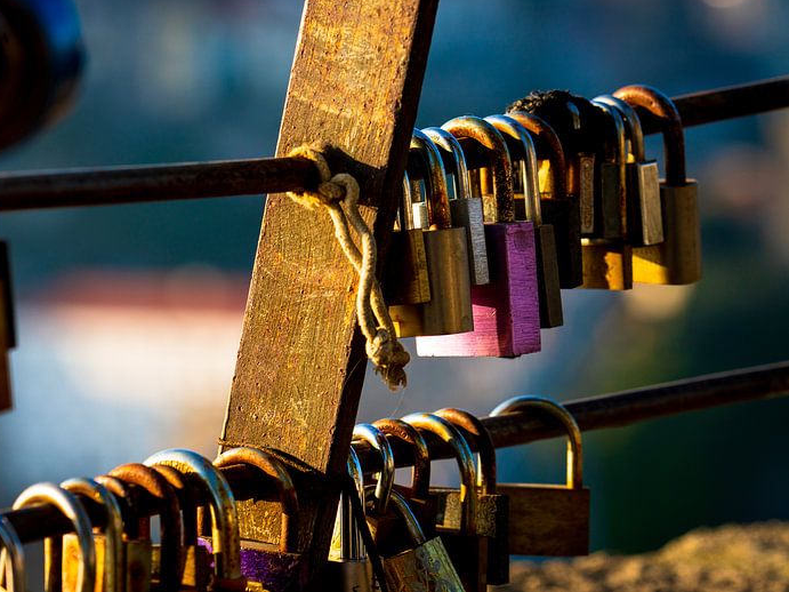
So how far away from us is the point at column 270, row 335 in this picture? Don't use digits. Answer: Seventy-one centimetres
Distance of the pink padlock at column 506, row 265 from camera < 30 centimetres? Answer: Nope
What's the distance from my viewpoint to the rope at column 363, row 264? Don't use digits. Answer: Sixty-seven centimetres
At what distance from the camera does the padlock shackle at column 216, row 503 appear? Don't use digits. Answer: Sixty-five centimetres
I need to know: is the point at column 312, row 420 over 130 centimetres from the camera? Answer: Nope
